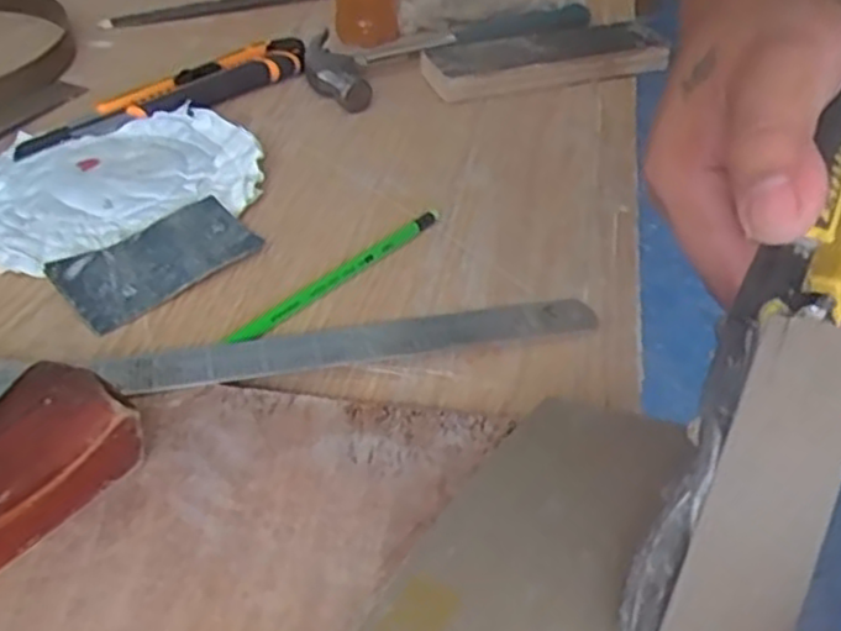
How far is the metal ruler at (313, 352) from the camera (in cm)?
38.9
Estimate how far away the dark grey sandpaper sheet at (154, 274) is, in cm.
44.4
